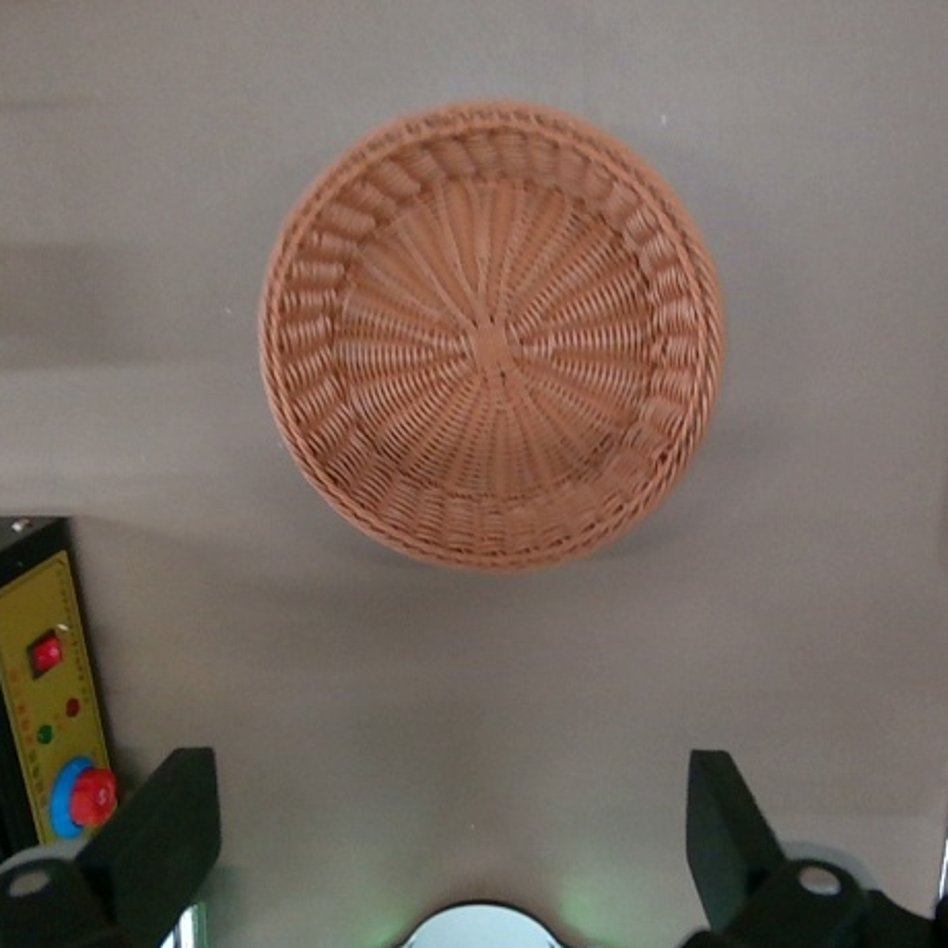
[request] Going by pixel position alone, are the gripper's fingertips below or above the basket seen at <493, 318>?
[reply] Below.
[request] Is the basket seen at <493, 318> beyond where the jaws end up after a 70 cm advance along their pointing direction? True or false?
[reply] False.
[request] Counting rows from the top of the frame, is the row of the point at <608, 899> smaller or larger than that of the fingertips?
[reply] Larger.
